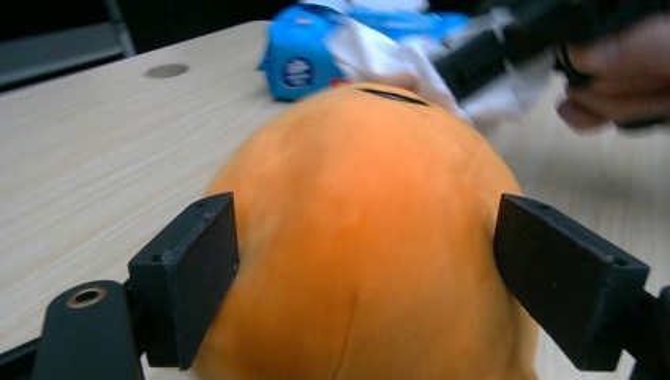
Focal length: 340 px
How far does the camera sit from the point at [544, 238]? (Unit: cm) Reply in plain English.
Roughly 7.5 centimeters.
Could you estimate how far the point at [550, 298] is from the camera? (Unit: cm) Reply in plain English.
7.3 centimeters from the camera.
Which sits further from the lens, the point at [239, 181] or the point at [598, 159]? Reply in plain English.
That would be the point at [598, 159].
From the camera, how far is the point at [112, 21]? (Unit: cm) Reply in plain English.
Estimated at 167.0 centimeters.
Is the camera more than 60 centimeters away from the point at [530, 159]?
No.
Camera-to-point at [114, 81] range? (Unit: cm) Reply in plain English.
The depth is 38.6 centimeters.
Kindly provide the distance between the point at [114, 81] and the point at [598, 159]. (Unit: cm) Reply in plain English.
Roughly 48.2 centimeters.
